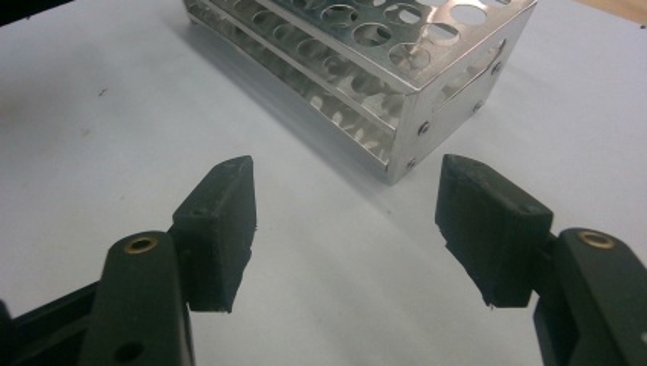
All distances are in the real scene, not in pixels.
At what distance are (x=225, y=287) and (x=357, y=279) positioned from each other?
105 millimetres

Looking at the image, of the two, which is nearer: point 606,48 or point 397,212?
point 397,212

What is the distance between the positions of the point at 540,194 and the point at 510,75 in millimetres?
106

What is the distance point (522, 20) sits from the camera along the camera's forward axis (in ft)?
0.58

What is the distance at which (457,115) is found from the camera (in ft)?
0.66

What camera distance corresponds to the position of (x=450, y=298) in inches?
6.44

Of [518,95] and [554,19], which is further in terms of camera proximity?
[554,19]

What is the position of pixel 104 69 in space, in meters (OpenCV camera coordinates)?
(-0.177, -0.092, 0.267)

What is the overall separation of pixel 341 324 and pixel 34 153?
0.23 metres

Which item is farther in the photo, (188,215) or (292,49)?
(292,49)

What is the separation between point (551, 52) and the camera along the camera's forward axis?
0.26 metres

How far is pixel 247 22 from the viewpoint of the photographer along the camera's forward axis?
0.717 feet

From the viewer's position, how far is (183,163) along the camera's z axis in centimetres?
21.4

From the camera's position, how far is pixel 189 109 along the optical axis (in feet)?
0.79

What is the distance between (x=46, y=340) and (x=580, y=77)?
1.060ft

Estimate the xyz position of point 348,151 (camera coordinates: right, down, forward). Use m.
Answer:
(0.017, -0.020, 0.215)

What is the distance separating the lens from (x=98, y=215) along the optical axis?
19.4cm

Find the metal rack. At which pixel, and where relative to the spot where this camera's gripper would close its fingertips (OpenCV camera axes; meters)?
(397, 84), offset (0.024, -0.049, 0.032)
